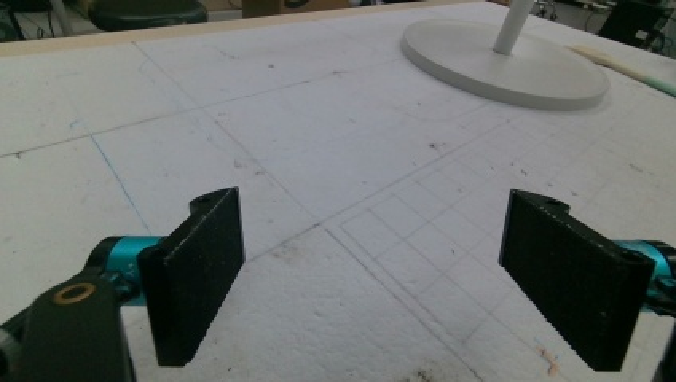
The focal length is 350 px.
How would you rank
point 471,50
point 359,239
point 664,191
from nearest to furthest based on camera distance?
point 359,239
point 664,191
point 471,50

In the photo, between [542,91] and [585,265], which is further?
[542,91]

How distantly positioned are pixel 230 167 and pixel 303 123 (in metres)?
0.064

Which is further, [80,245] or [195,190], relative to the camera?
[195,190]

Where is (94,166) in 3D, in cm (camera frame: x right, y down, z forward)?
(-12.2, -1.3, 17.2)

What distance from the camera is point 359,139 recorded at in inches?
8.75

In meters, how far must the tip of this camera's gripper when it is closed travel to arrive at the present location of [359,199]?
0.065

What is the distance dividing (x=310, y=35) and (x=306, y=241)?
0.906 ft

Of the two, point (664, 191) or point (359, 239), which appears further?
point (664, 191)

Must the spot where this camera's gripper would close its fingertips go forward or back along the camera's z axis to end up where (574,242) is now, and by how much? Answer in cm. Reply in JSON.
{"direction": "back", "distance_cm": 4.0}

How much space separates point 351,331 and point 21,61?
294 mm

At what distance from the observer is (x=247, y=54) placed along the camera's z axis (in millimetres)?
302

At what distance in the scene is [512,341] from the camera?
13.0 cm

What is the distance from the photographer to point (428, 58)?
0.321 meters

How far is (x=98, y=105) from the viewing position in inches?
8.43

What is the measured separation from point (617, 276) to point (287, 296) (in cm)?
10.2

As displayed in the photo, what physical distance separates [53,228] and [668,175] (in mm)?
359

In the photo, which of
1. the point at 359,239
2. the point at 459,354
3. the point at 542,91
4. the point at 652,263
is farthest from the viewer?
the point at 542,91

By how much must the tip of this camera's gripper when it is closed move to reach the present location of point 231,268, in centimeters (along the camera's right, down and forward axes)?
(-3.9, 1.4, -1.8)

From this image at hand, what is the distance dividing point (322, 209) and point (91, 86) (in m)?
0.186

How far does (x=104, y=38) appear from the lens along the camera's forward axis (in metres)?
0.290

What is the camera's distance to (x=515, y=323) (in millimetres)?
136

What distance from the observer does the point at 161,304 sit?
0.214 ft

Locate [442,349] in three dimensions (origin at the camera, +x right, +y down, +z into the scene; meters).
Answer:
(0.038, 0.057, 0.124)

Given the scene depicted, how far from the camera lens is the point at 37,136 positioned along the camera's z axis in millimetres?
184

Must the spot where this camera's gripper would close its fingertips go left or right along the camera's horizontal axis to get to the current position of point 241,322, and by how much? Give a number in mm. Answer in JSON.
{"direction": "left", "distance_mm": 44}

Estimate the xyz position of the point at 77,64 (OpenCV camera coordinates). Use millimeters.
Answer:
(-190, -93, 250)
